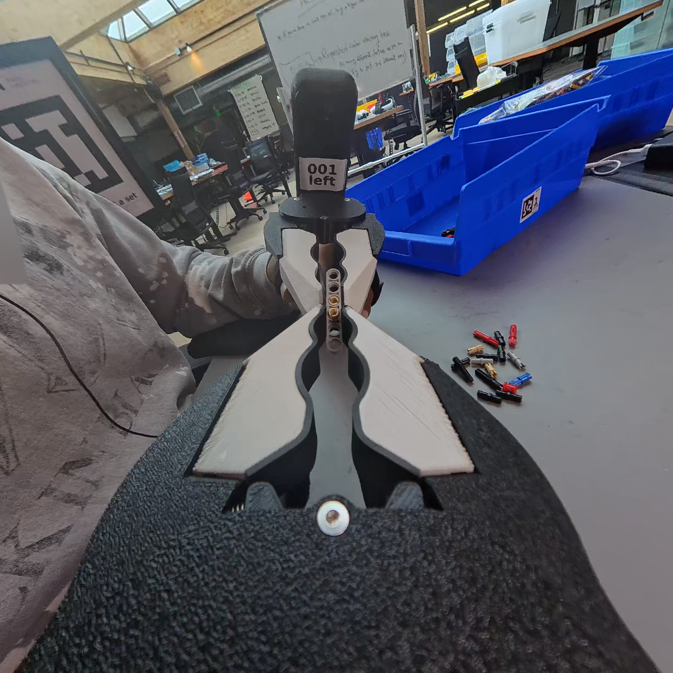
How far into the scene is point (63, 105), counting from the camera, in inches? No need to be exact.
Depth: 21 inches.
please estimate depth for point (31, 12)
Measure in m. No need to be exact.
3.48 meters or so.
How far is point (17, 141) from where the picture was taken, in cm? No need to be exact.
Roughly 49 centimeters from the viewpoint.
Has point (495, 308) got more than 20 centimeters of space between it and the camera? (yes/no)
yes
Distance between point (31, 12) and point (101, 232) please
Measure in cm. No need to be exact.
That's roughly 612 centimeters.
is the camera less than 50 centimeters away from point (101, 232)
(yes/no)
yes
